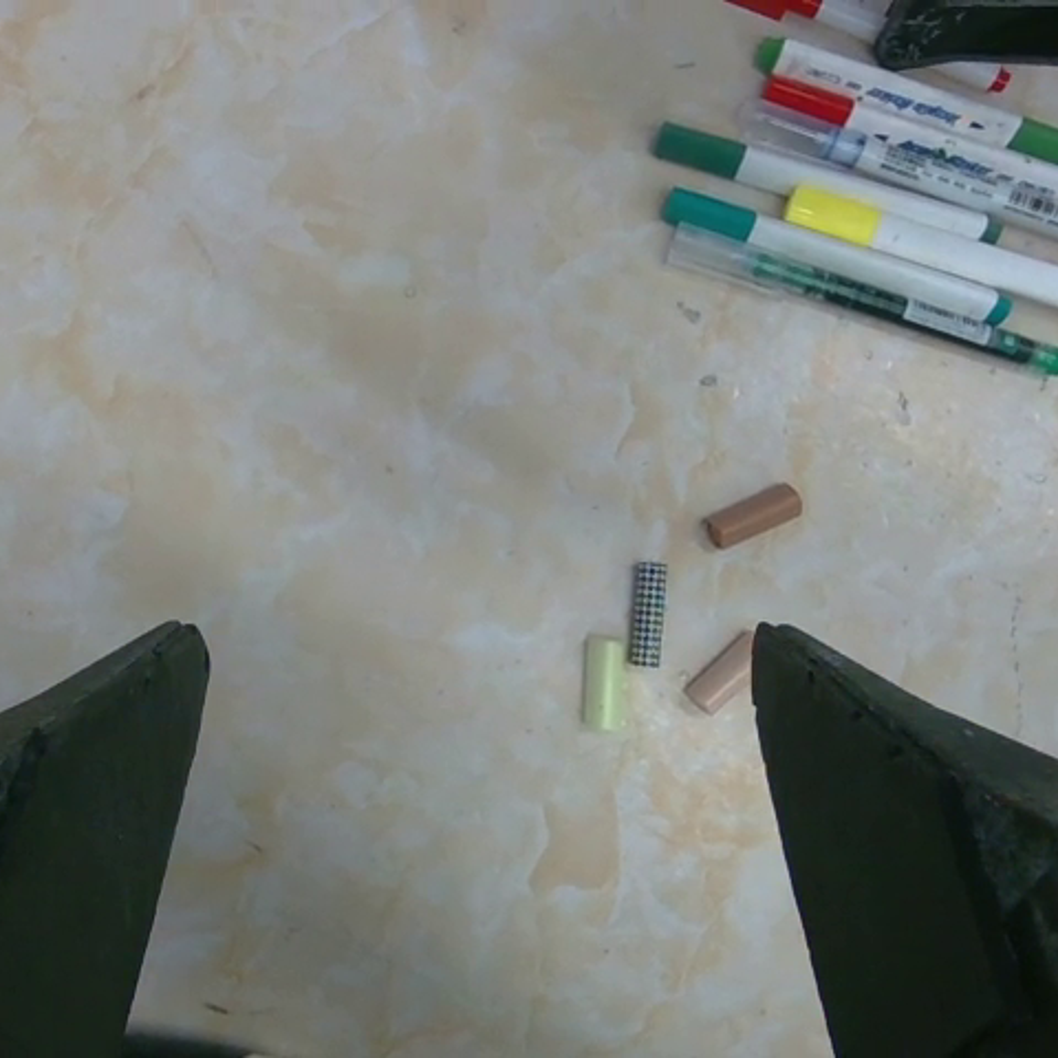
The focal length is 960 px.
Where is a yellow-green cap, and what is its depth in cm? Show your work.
Pixel: (818, 210)
Endpoints: (787, 200), (875, 229)
Span in the image = sqrt((875 - 787)^2 + (229 - 200)^2) = 93 px
Real span: about 3.2 cm
Distance from the camera = focal length * real span / span in the image = 960 * 3.2 / 93 = 33.0 cm
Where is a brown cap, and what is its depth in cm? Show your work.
Pixel: (752, 516)
Endpoints: (711, 535), (799, 495)
Span in the image = sqrt((799 - 711)^2 + (535 - 495)^2) = 97 px
Real span: about 3.3 cm
Distance from the camera = focal length * real span / span in the image = 960 * 3.3 / 97 = 32.7 cm
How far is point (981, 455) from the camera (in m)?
0.329
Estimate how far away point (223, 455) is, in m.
0.336
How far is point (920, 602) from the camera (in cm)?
32.6
